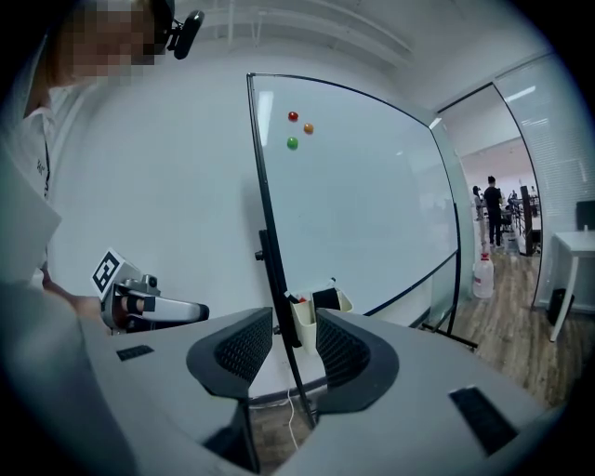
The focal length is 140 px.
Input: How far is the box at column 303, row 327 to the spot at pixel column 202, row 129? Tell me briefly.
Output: The distance is about 1041 mm.
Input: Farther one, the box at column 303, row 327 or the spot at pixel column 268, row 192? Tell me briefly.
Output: The spot at pixel column 268, row 192, it's more distant.
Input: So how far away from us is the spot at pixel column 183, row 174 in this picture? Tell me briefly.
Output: Estimated at 581 mm.
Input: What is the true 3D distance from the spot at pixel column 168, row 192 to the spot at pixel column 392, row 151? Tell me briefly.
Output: I'd say 1076 mm.
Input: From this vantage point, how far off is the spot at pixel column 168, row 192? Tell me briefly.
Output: 560 mm from the camera.
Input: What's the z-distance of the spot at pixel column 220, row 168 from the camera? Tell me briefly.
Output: That's 637 mm.
